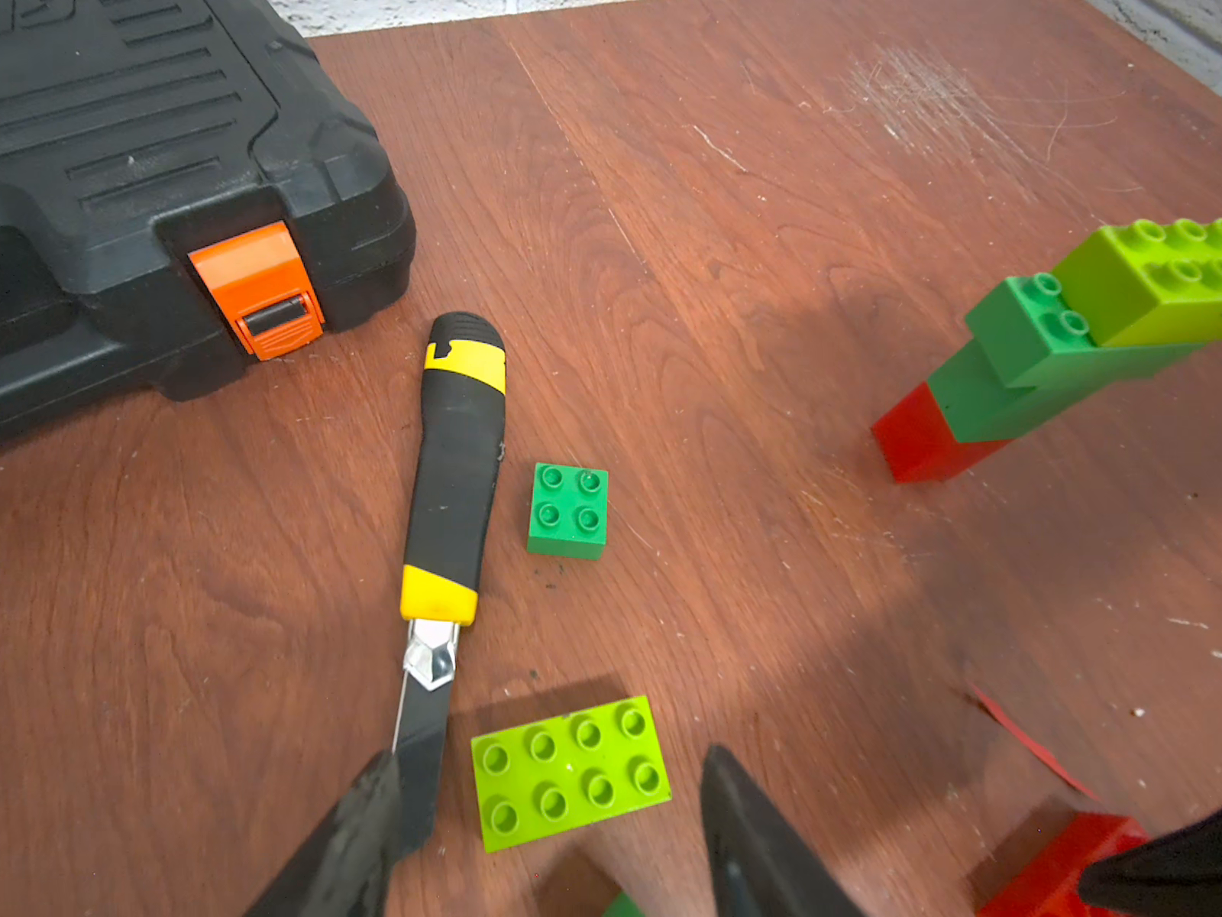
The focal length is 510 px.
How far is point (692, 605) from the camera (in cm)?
21.9
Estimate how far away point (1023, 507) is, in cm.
25.5
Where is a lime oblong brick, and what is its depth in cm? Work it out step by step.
Pixel: (568, 772)
Edge pixels: (477, 796), (660, 750)
Apparent size = √((660 - 477)² + (796 - 750)²) = 189 px
True size ≈ 6.3 cm
Distance = focal length × true size / apparent size = 510 × 6.3 / 189 = 17.0 cm
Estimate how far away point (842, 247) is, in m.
0.322
